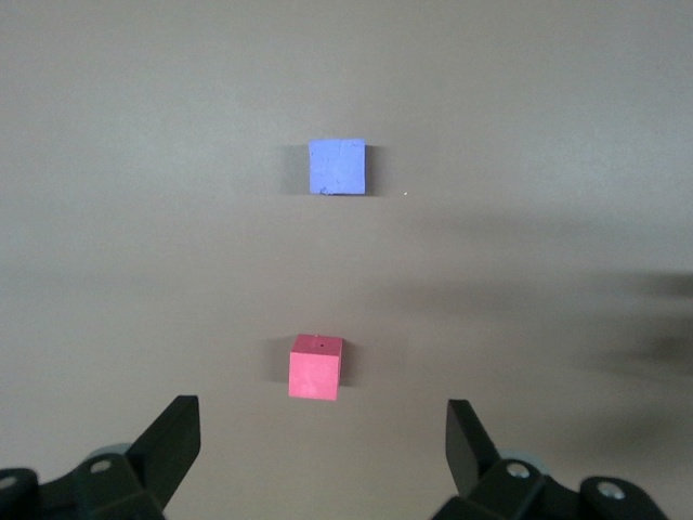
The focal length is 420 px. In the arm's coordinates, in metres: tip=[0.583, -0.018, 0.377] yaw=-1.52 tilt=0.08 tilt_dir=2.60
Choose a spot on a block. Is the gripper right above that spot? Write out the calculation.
Block: pixel (338, 159)
Spot straight below the gripper: (354, 267)
Offset right in the picture: about -0.014 m
Offset up in the picture: about 0.131 m
Picture right, in the arm's axes = (cos(yaw), sin(yaw)) = (cos(-1.52), sin(-1.52)) = (0.051, -0.999)
Picture up, in the arm's axes = (-sin(yaw), cos(yaw)) = (0.999, 0.051)
Move = offset right * picture right + offset up * picture up = -0.014 * (0.051, -0.999) + 0.131 * (0.999, 0.051) = (0.130, 0.021) m
Target = tip + move = (0.583, -0.018) + (0.130, 0.021) = (0.713, 0.003) m
Length of the move = sqrt(0.130^2 + 0.021^2) = 0.132 m
Lined up (within 0.02 m)? 0.132 >= 0.02, so no
